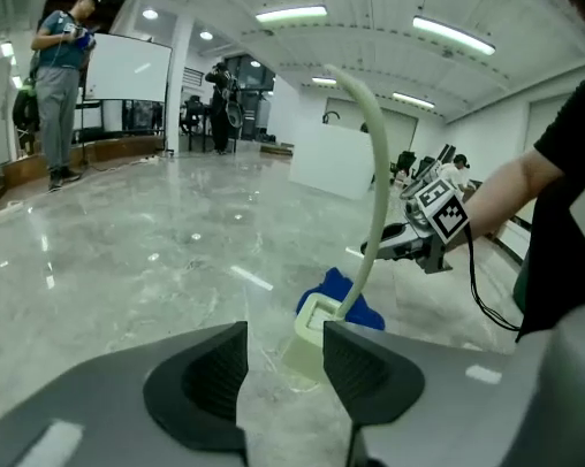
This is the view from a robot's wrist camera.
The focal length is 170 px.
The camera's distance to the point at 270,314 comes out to 0.35 metres.
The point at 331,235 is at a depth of 0.77 metres.
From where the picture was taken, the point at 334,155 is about 1.39 metres away.
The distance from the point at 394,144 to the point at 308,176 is 5.77 metres.
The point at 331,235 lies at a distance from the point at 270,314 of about 0.50 metres.
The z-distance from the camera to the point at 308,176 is 1.55 metres.
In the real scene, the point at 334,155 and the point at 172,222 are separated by 1.31 metres, point to point.
